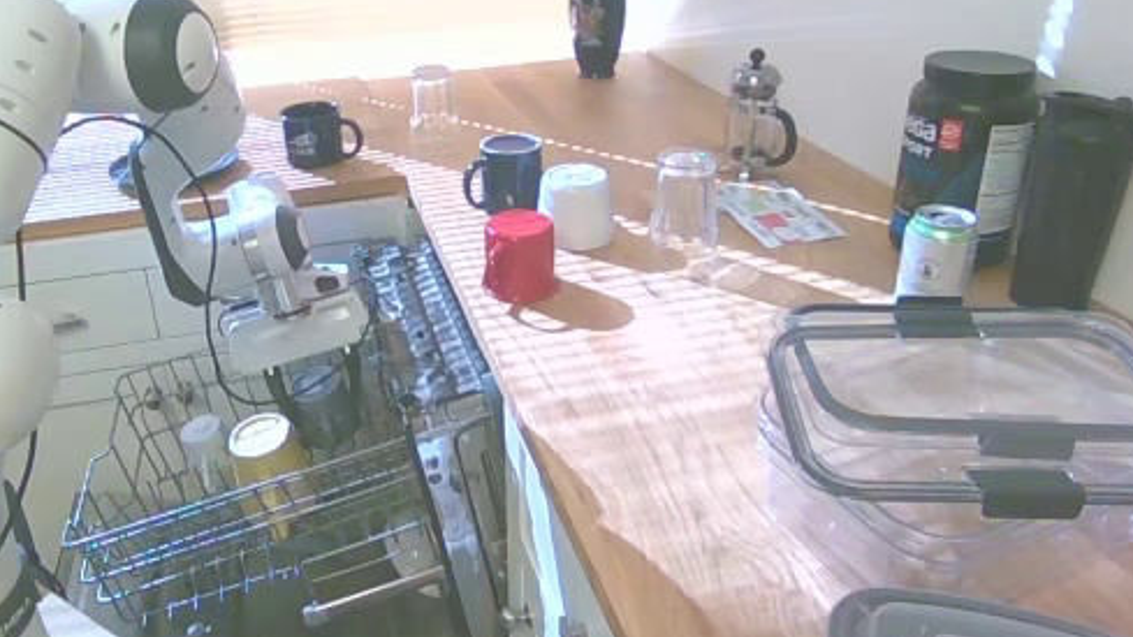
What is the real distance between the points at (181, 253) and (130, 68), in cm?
38.3
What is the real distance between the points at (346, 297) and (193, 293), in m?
0.210
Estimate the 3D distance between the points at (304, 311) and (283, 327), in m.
0.040
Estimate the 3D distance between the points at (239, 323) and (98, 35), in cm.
57.0
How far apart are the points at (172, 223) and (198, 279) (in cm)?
8.7
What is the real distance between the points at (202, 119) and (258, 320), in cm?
39.4
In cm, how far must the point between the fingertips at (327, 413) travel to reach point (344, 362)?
8.2
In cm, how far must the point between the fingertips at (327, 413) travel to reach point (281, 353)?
11.3
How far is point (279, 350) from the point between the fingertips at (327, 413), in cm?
11.7
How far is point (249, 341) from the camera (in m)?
1.230
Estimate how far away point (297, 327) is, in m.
1.230
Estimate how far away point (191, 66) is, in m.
0.759
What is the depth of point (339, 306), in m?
1.230
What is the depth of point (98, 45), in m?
0.739
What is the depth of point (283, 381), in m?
1.247
